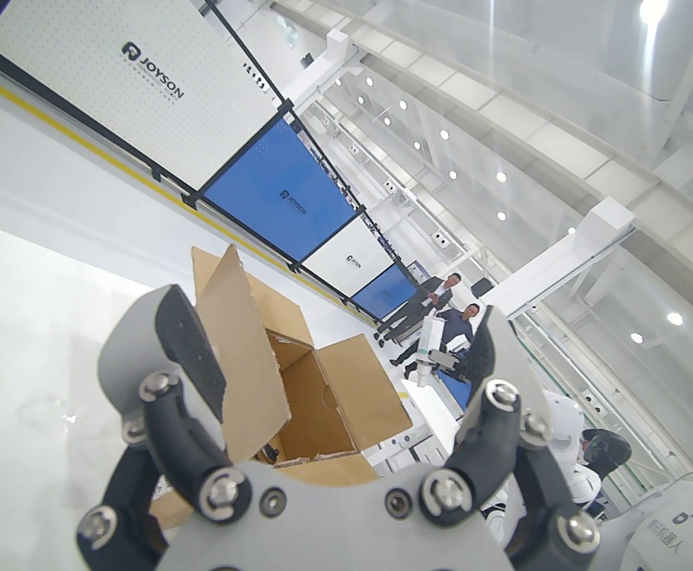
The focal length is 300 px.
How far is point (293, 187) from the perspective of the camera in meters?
2.937

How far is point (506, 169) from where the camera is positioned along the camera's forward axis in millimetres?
7335

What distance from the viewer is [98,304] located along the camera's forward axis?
455 mm

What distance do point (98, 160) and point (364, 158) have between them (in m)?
6.593

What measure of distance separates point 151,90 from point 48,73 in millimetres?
557

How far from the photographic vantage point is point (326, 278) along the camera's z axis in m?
4.347

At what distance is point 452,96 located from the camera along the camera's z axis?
22.473 feet

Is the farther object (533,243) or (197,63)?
(533,243)

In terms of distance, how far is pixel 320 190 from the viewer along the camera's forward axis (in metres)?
3.122

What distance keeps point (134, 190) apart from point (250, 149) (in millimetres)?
962

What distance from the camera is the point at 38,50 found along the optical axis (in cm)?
144.5

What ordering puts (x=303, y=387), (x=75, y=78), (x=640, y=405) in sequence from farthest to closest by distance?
(x=640, y=405)
(x=75, y=78)
(x=303, y=387)

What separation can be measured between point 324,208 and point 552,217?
6.373 meters

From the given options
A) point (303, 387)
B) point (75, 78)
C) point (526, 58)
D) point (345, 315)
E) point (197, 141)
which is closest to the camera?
point (303, 387)

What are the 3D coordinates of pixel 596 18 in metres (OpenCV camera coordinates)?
(3.704, -3.978, 4.058)

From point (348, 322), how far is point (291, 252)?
147.6 centimetres

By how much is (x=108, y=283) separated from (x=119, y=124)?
6.931ft

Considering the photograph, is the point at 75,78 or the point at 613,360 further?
the point at 613,360

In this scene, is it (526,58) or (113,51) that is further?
(526,58)

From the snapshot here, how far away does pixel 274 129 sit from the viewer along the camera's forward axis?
7.975 feet

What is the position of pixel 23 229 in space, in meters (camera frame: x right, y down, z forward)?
(-1.300, -0.229, 1.083)

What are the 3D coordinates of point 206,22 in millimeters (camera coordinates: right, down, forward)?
(-860, -1618, 1736)

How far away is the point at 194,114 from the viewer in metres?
2.085
